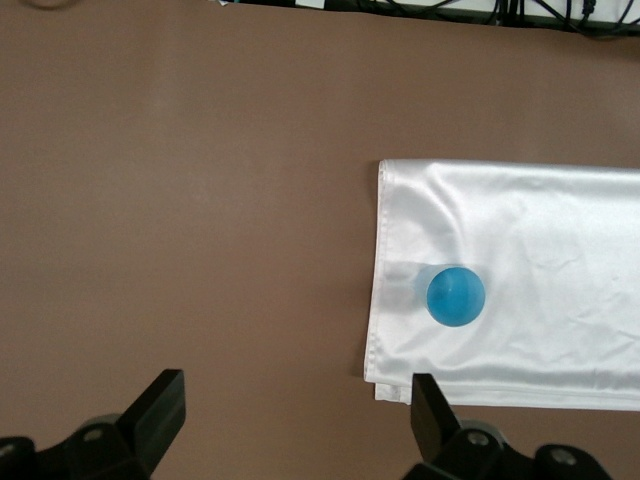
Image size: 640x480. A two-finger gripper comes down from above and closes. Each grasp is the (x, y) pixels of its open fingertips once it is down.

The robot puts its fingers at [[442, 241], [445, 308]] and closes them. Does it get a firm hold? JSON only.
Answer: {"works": false, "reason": "finger_hits_object"}

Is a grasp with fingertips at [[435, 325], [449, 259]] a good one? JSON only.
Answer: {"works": true}

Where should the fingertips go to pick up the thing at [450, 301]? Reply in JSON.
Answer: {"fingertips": [[432, 324], [468, 263]]}

